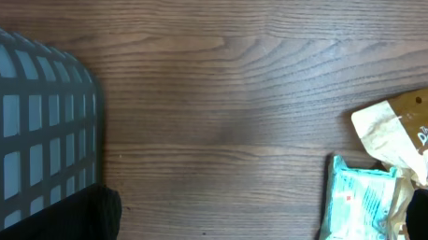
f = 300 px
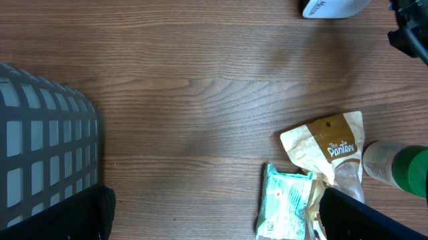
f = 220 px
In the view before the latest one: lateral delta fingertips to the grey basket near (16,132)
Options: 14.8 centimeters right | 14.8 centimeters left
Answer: 14.8 centimeters left
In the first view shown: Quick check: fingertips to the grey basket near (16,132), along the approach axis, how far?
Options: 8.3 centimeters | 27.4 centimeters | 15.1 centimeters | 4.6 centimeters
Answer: 8.3 centimeters
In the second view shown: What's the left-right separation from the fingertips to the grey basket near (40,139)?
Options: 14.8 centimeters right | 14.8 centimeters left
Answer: 14.8 centimeters left
